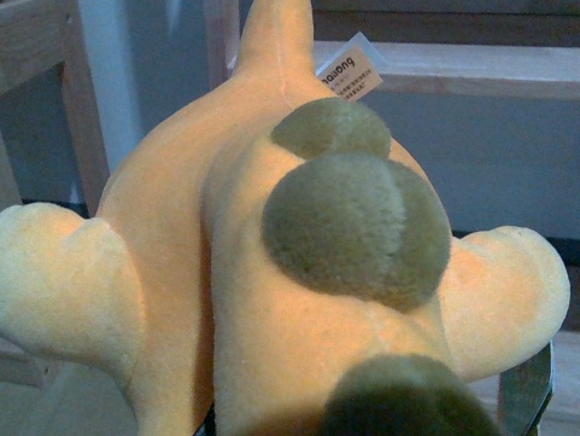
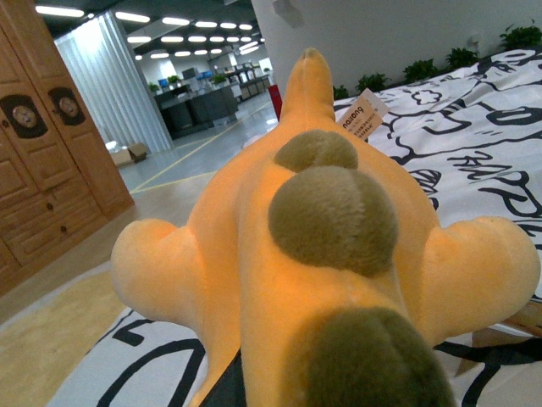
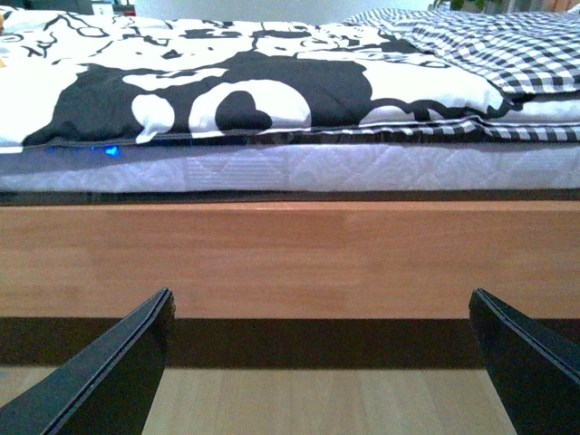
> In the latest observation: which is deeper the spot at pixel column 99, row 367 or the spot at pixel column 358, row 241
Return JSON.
{"answer": "spot at pixel column 358, row 241"}
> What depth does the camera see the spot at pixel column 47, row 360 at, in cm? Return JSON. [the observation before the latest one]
{"answer_cm": 128.5}
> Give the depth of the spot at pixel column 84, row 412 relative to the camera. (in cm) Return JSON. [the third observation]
{"answer_cm": 6.1}
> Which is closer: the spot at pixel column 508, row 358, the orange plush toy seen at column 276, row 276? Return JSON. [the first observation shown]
{"answer": "orange plush toy seen at column 276, row 276"}
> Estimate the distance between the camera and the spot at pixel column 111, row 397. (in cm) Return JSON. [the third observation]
{"answer_cm": 6.8}
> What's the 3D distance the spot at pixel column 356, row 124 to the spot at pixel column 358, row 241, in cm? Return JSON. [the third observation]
{"answer_cm": 11.8}
